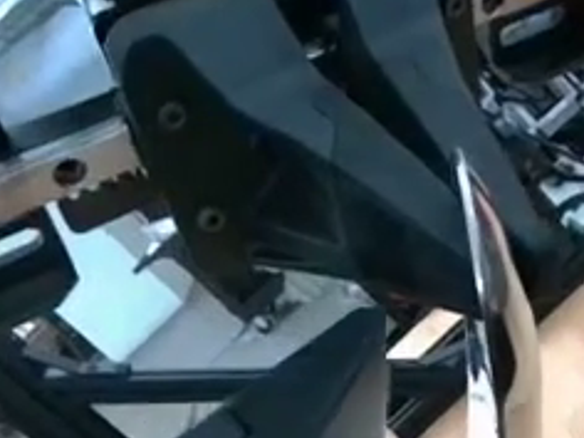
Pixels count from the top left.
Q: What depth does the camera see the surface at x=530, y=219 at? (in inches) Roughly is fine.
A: 5
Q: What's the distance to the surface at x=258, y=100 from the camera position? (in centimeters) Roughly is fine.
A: 14
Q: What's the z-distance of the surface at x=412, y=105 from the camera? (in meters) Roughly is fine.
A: 0.14
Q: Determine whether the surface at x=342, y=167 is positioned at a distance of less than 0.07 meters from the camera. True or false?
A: False
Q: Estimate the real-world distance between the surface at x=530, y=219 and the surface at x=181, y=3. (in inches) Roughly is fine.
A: 3
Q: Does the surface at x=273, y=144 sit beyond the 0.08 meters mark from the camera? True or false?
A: True
